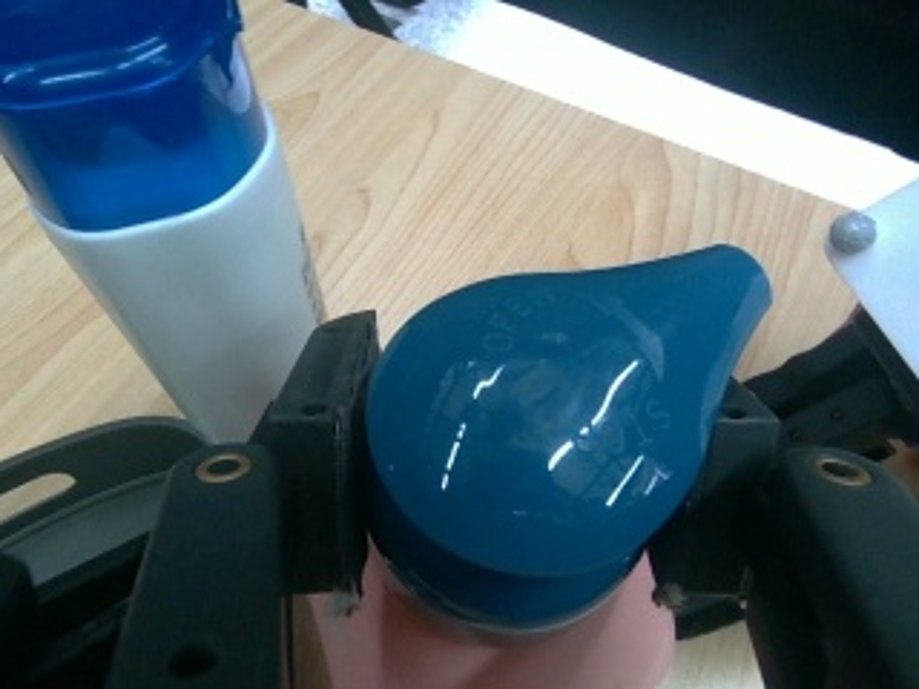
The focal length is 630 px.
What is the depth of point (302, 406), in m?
0.078
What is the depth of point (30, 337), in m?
0.242
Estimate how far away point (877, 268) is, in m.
0.103
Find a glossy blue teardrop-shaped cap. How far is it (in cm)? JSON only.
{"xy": [549, 383], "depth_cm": 7.5}
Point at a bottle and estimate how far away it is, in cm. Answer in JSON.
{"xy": [104, 84], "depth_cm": 6.7}
